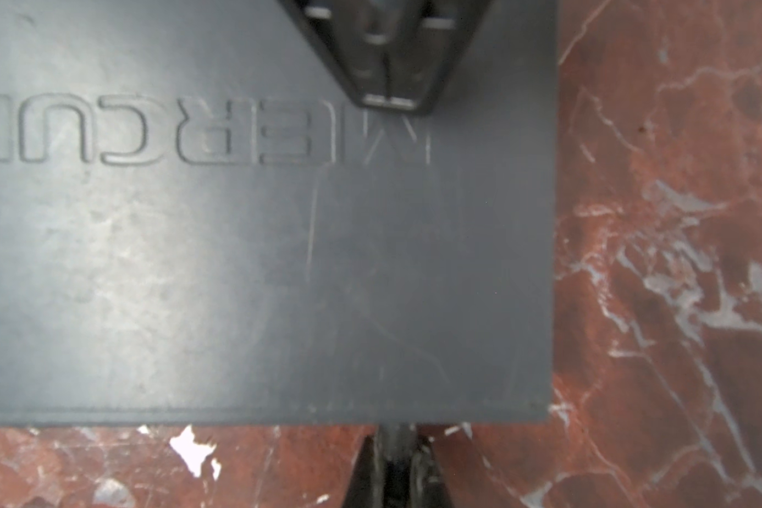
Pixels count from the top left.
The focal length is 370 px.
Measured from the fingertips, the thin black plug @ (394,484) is 9 mm away.
